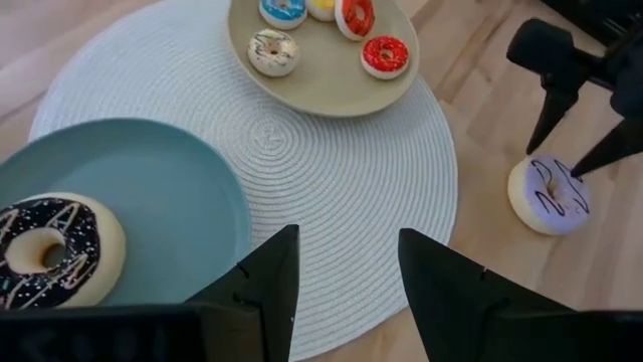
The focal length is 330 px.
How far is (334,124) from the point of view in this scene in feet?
1.04

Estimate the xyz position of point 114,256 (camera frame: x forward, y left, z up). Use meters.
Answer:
(0.211, 0.138, -0.048)

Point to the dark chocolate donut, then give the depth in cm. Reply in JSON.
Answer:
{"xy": [51, 251], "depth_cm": 20.9}

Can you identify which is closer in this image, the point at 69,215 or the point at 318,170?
the point at 69,215

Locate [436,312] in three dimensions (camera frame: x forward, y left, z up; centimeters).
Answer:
(8.1, -2.8, -3.2)

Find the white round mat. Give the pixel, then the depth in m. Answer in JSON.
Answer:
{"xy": [332, 171], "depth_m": 0.299}

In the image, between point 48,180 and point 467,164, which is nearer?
point 48,180

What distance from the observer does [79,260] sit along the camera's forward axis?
7.88 inches

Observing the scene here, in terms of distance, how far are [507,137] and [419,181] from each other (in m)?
0.13

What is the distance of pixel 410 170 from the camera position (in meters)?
0.32

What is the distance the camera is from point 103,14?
30.6 centimetres

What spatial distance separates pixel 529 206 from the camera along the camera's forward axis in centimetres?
31.5

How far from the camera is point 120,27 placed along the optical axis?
0.30 meters

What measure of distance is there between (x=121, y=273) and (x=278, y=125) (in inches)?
6.83

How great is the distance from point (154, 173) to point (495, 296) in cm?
26.2

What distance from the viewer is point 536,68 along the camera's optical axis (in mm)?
262

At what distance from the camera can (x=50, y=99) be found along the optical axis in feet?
0.87

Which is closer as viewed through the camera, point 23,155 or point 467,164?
point 23,155

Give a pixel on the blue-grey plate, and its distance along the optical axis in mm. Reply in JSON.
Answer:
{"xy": [171, 192], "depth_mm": 258}

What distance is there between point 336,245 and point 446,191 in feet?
0.41
